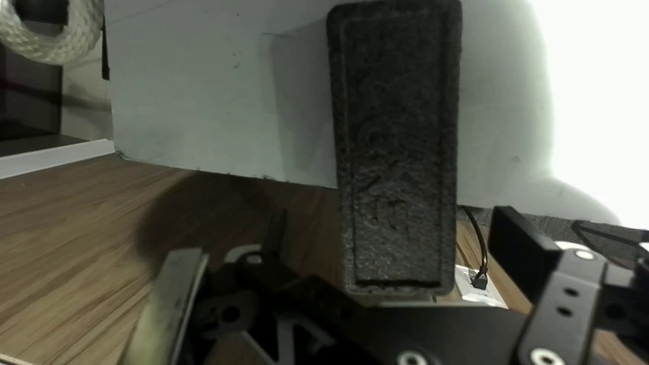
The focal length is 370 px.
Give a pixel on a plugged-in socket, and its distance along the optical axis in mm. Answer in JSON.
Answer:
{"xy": [479, 284], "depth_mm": 693}

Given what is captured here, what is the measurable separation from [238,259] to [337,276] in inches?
22.07

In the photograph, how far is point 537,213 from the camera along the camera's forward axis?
0.17 meters

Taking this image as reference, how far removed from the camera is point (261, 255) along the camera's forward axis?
11.5cm

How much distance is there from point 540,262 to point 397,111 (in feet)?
0.24

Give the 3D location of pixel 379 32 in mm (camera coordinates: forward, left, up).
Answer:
(135, -20, 55)

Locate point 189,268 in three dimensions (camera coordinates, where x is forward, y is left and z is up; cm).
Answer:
(10.5, 3.8, -2.4)

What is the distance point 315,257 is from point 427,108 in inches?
23.43

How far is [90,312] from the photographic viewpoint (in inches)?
18.31

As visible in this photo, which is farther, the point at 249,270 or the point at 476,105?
the point at 476,105

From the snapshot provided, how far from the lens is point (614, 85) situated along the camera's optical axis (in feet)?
0.51

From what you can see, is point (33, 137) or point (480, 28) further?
point (33, 137)

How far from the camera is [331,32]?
0.14 m

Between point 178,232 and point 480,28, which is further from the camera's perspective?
point 178,232

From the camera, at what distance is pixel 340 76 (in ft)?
0.47

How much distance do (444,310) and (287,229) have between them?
72.7 cm

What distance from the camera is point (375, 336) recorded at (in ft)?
0.25

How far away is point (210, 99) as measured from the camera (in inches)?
7.34
